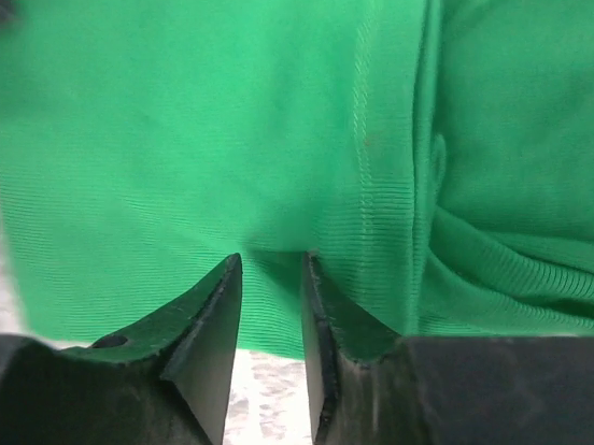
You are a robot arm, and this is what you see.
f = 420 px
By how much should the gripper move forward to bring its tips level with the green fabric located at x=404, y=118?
About 0.9 in.
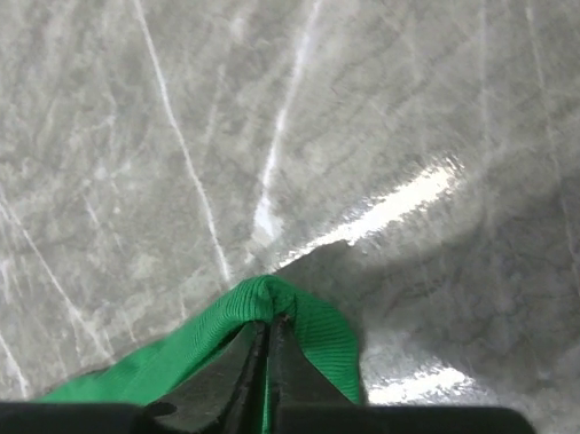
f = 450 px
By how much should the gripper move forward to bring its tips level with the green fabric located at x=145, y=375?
About 0.9 in.
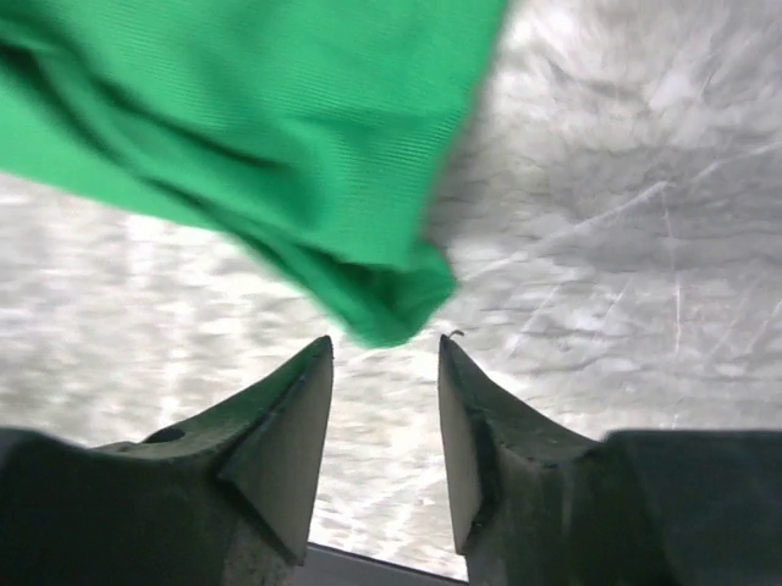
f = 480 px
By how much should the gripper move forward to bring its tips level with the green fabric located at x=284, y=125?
About 3.0 in.
